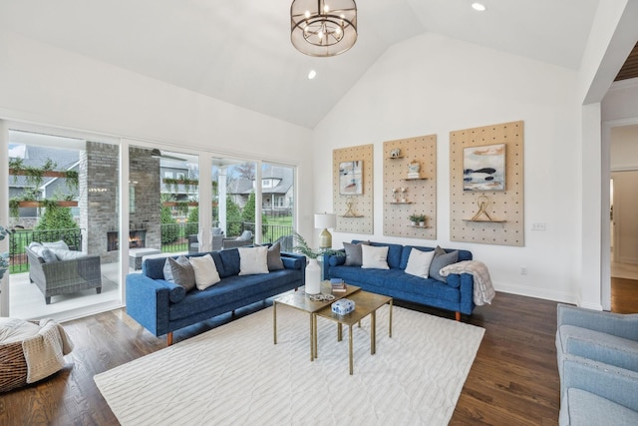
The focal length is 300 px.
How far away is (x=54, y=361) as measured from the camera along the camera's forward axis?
247cm

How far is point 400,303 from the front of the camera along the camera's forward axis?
4.21 meters

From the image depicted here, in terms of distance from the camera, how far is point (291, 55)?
4.89 m

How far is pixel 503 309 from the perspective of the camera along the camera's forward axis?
13.0 feet

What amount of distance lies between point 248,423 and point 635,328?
8.82ft

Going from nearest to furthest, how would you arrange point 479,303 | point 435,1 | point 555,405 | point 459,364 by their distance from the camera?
point 555,405
point 459,364
point 479,303
point 435,1

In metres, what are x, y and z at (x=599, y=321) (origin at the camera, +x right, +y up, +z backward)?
(2.02, -0.78, -2.15)

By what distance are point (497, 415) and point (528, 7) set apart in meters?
3.92

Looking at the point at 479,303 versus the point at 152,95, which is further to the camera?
the point at 152,95

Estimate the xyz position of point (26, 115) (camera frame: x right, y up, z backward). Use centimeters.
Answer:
(-321, 107, -329)

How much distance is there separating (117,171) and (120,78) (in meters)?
1.22

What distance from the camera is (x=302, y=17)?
279cm

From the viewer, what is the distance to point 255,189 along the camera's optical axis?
5902 mm

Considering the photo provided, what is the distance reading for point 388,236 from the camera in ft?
19.1

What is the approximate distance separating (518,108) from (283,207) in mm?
4520

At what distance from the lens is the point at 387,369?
254cm

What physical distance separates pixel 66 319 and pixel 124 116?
2.66 metres

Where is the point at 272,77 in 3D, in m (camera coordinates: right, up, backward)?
(-0.80, 2.34, -5.16)

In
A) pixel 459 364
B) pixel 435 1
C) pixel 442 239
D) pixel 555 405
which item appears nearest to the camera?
pixel 555 405

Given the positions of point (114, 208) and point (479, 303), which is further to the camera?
point (114, 208)

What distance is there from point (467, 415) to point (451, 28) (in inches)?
198

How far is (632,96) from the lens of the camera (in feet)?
12.7

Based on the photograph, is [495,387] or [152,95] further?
[152,95]
